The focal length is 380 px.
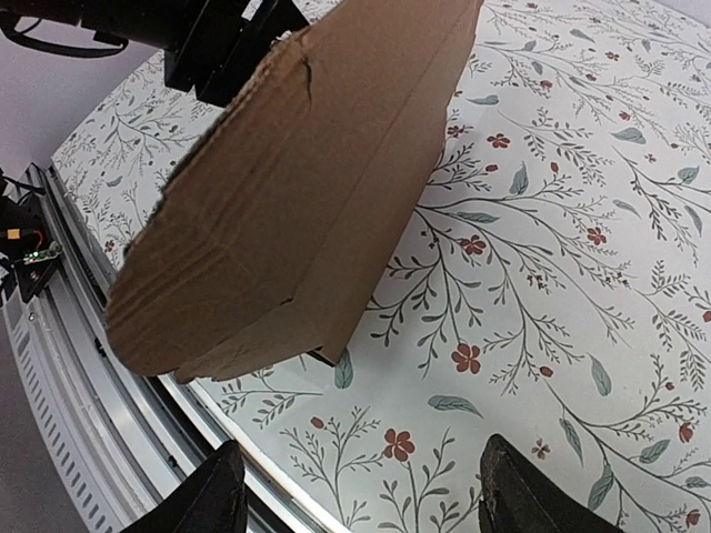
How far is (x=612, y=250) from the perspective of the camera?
214mm

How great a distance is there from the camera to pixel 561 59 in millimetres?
302

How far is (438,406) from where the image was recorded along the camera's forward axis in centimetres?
20.0

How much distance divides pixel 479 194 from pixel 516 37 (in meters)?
0.222

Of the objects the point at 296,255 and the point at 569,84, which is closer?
the point at 296,255

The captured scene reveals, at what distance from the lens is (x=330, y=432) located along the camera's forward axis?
0.206m

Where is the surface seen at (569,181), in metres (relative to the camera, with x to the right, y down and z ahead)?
(0.155, -0.061, 0.243)

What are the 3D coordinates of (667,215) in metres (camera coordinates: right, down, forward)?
(0.229, -0.036, 0.213)

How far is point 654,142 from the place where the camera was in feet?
0.789

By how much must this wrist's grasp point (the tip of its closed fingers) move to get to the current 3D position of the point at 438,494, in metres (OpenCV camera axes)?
(0.043, 0.074, 0.085)

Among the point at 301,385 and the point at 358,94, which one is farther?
the point at 301,385

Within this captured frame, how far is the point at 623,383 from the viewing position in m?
0.178

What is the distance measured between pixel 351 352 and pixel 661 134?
1.038 ft

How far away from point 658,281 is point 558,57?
0.800 feet

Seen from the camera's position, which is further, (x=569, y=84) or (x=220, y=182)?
(x=569, y=84)

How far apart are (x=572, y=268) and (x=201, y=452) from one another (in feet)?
0.901

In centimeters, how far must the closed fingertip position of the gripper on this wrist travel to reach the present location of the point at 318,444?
12.5

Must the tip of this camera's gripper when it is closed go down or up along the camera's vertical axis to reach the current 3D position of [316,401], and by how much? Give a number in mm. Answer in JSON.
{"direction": "down", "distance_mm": 29}

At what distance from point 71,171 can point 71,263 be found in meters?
0.172

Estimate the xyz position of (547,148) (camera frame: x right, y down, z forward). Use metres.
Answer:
(0.147, -0.090, 0.259)

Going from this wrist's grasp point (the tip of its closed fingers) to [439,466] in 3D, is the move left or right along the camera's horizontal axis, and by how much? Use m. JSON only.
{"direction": "right", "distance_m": 0.044}

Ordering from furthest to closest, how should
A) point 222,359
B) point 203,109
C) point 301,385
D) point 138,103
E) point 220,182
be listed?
1. point 138,103
2. point 203,109
3. point 301,385
4. point 222,359
5. point 220,182

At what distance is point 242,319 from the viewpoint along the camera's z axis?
0.090 meters

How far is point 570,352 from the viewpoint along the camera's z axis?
0.195 metres

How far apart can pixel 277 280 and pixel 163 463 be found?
216mm

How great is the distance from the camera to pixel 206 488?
65mm

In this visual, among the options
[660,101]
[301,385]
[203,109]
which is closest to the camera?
[301,385]
